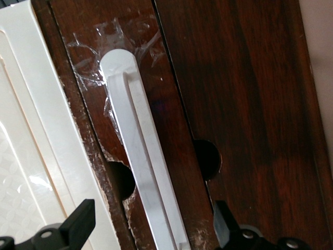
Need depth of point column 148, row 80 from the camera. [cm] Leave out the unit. 17.1
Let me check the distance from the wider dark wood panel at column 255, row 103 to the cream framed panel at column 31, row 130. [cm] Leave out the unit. 19.8
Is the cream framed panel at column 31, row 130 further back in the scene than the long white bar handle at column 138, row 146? yes
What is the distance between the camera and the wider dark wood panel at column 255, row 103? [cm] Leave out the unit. 17.6
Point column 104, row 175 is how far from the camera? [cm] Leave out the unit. 18.4
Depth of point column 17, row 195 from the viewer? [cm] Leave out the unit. 18.9
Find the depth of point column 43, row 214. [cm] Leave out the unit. 19.3
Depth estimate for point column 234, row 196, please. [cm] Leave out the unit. 19.0
